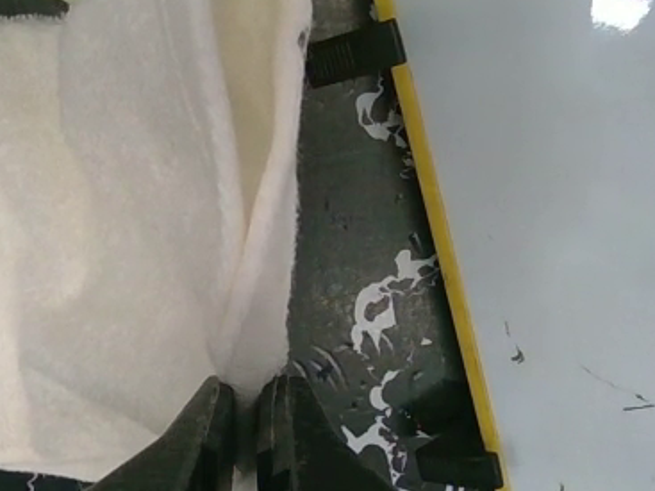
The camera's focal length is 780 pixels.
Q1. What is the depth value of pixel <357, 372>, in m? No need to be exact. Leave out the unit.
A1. 0.29

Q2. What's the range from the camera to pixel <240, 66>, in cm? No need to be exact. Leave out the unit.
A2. 14

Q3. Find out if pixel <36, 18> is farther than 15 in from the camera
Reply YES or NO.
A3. NO

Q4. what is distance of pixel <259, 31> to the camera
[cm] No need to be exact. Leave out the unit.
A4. 14

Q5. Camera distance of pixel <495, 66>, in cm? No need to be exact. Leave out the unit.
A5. 23

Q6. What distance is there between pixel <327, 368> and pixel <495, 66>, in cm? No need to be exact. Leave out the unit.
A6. 13

